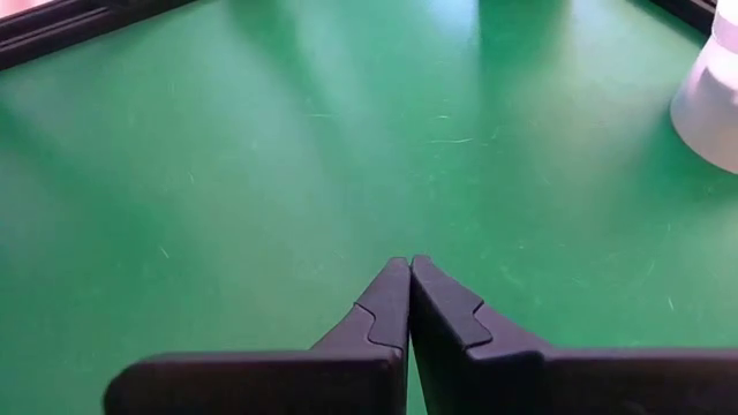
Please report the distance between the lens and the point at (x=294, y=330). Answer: 25.7 cm
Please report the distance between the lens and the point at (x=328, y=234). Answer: 29.1 cm
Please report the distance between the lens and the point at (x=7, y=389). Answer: 25.4 cm
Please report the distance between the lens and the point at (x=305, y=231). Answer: 29.5 cm
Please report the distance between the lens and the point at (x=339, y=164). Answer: 32.4 cm
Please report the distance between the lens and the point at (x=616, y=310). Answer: 24.5 cm
